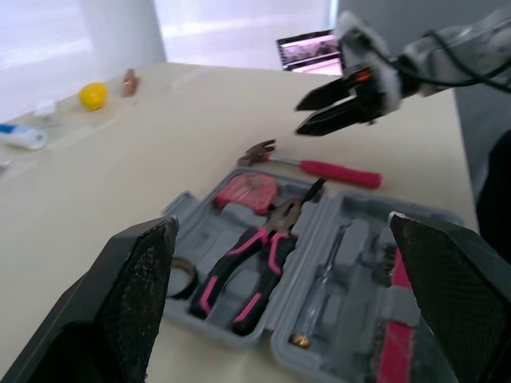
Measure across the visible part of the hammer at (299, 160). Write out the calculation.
Actual span ≈ 17.0 cm
Endpoints: (247, 151), (379, 174)
Span in the image = √((379 − 247)² + (174 − 151)²) = 134 px
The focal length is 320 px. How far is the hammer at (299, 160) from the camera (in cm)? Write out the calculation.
Depth = focal length × actual span ÷ span in the image = 320 × 17.0 ÷ 134 = 40.6 cm
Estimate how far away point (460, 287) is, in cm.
6.9
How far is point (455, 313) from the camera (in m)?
0.071
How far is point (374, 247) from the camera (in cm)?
27.2
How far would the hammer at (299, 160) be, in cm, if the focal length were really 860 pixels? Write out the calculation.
Depth = focal length × actual span ÷ span in the image = 860 × 17.0 ÷ 134 = 109.1 cm
